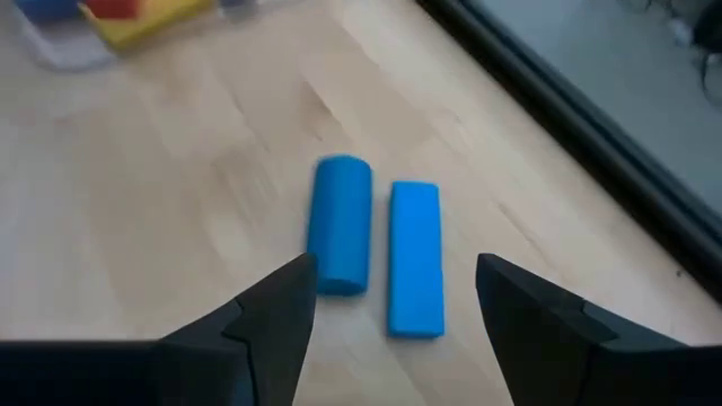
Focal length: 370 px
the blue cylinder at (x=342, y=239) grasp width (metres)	0.029
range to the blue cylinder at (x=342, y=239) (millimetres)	159
